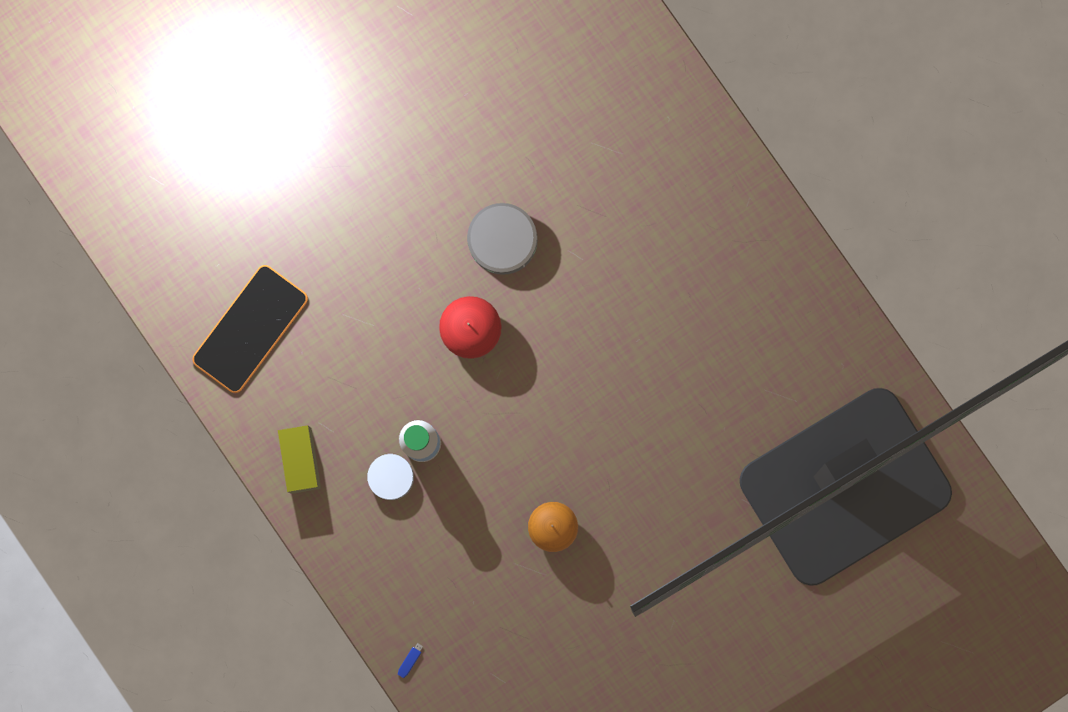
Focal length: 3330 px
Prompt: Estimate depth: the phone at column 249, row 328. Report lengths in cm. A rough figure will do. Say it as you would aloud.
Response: Four hundred eight centimetres

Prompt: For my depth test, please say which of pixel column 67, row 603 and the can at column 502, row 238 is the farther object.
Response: Pixel column 67, row 603

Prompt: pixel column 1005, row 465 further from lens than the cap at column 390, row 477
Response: Yep

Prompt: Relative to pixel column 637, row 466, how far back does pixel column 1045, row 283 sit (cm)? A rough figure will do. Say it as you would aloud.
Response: Sixty-eight centimetres

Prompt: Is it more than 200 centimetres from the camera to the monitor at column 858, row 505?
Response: Yep

